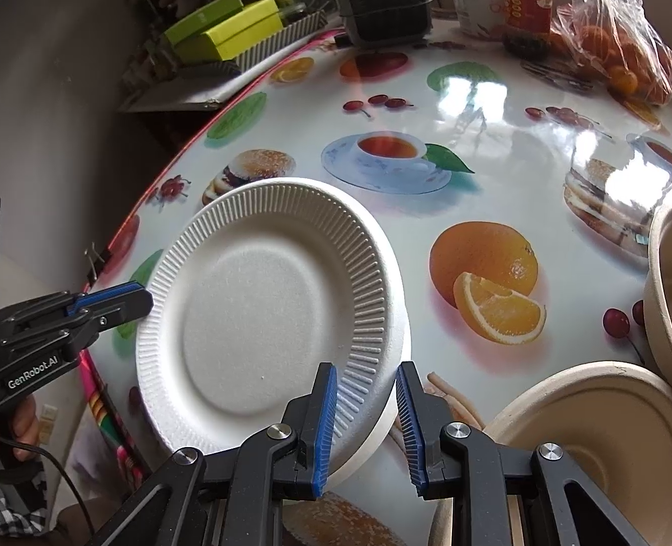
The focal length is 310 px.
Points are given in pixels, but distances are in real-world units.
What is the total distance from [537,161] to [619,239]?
0.277ft

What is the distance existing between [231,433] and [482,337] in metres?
0.14

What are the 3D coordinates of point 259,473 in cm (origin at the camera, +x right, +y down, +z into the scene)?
(-1.9, 4.6, 5.9)

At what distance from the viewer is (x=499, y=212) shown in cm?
17.5

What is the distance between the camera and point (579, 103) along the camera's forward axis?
203 millimetres

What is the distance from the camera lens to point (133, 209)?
0.33 metres

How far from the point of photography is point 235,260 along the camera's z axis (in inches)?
6.99

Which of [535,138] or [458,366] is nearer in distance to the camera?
[458,366]

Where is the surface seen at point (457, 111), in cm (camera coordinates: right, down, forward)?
(10.4, -14.6, 23.2)

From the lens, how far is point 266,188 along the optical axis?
6.88 inches

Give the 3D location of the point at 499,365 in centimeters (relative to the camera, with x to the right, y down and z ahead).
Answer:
(8.3, 4.7, 13.5)

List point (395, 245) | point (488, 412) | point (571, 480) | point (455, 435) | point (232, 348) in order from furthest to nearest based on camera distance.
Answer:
point (395, 245) > point (232, 348) > point (488, 412) > point (455, 435) > point (571, 480)

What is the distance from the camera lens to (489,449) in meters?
0.06

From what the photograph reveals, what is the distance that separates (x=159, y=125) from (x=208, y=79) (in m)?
0.54

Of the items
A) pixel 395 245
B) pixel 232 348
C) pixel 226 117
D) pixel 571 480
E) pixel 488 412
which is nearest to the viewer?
pixel 571 480

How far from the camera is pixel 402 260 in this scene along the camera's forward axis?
0.18m

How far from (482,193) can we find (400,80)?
0.18 metres

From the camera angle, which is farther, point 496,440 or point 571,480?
point 496,440

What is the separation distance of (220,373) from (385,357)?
91mm

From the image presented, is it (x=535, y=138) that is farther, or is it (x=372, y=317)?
(x=535, y=138)

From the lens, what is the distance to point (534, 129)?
20.0 centimetres

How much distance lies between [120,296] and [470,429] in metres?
0.20

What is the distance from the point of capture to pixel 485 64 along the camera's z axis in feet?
0.87
